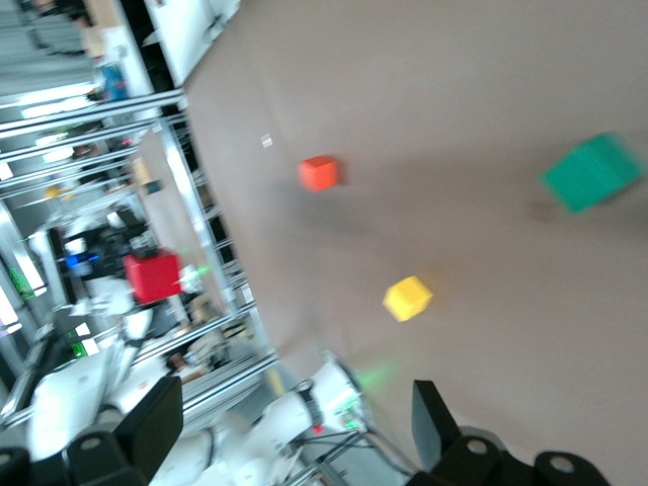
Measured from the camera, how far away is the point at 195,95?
136.2cm

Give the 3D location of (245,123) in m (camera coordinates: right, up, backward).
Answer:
(-0.224, 0.336, -1.081)

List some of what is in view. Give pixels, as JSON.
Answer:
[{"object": "red block", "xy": [153, 276]}]

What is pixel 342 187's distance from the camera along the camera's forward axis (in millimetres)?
781

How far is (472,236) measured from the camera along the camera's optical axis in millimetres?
544

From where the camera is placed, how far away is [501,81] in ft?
1.394

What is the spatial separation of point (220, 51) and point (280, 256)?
0.605 m

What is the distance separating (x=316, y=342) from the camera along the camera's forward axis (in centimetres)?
125.4

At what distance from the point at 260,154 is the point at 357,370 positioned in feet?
2.108

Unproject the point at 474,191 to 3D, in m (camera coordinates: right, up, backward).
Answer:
(0.194, 0.069, -0.514)

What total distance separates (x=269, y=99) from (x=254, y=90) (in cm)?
7.8

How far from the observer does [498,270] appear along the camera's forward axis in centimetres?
52.7

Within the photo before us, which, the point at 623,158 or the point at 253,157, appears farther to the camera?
the point at 253,157

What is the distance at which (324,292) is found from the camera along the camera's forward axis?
1.047 meters

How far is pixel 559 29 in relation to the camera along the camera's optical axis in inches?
14.19

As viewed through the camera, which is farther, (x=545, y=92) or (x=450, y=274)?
(x=450, y=274)

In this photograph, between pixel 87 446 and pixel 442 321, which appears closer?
pixel 87 446

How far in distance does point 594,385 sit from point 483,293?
6.68 inches
